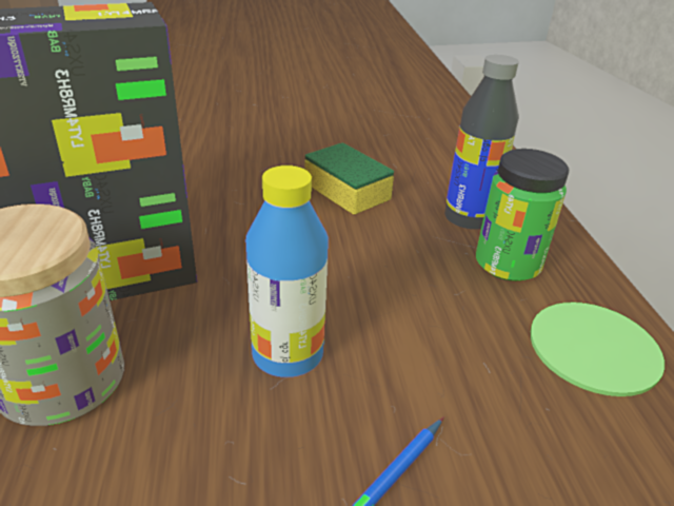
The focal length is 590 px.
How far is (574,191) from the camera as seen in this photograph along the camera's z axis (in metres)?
2.510

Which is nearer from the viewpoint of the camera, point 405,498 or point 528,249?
point 405,498

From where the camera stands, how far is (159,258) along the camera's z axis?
1.582 ft

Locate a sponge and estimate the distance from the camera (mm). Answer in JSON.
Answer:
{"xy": [350, 177], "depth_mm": 605}

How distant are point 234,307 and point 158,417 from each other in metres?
0.120

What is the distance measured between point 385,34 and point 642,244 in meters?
1.517

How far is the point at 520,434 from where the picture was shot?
396mm

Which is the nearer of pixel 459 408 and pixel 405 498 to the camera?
pixel 405 498

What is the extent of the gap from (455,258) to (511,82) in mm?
168

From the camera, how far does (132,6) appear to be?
1.371 ft

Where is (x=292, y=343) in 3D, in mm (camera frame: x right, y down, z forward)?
(-31, 63, 408)

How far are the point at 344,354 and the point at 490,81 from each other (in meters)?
0.280

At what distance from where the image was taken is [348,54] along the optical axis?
1063 mm

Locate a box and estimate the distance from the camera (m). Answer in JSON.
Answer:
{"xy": [98, 135], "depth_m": 0.408}

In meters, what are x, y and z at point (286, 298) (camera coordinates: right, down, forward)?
(-0.033, 0.030, 0.385)

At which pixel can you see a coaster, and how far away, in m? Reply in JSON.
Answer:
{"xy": [597, 349], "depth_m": 0.461}

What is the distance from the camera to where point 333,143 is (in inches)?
29.65

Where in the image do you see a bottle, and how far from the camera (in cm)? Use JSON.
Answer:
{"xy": [286, 276], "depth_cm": 37.4}

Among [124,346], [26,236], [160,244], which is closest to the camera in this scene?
[26,236]

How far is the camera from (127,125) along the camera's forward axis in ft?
1.351

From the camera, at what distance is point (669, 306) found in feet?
6.247
